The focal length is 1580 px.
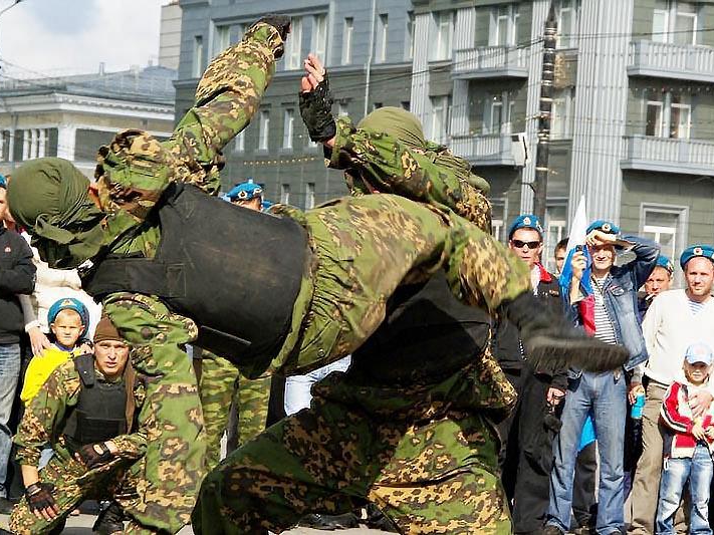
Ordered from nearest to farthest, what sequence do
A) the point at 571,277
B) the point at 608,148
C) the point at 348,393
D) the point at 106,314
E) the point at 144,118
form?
the point at 106,314, the point at 348,393, the point at 571,277, the point at 608,148, the point at 144,118

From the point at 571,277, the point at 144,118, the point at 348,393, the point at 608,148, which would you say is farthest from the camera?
the point at 144,118

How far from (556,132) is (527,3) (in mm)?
3981

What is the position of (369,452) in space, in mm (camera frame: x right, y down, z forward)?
(44, 675, 5785)

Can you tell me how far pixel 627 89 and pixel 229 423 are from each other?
3397 cm

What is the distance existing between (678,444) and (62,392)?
395cm

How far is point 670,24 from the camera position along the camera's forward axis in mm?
43706

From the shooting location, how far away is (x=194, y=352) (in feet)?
32.0

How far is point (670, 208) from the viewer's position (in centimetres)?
4377

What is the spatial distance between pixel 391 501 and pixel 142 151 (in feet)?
5.57

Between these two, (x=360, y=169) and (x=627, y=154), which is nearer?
(x=360, y=169)

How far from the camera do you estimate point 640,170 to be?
4321 centimetres

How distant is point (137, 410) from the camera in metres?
8.70

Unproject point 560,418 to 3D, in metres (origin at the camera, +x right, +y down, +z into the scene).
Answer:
(1.31, 0.97, 10.15)

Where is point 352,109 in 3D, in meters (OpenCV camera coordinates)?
(-0.13, -5.07, 50.91)

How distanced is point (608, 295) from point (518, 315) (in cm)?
500

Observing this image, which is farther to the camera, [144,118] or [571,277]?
[144,118]

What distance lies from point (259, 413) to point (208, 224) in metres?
4.60

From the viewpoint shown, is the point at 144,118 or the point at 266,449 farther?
the point at 144,118

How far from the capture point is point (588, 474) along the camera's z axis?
10.4 meters

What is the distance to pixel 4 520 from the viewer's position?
378 inches

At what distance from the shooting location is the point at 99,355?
8.68 metres

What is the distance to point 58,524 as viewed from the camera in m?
8.30
